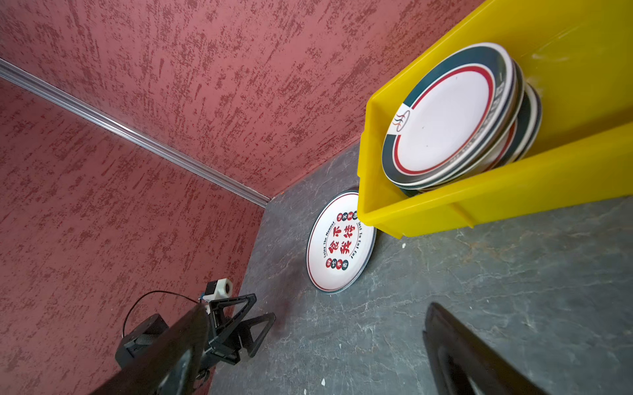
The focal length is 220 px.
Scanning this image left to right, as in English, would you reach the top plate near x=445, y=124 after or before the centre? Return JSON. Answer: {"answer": "after"}
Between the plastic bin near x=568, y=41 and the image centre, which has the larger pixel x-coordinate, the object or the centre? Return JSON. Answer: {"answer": "the object"}
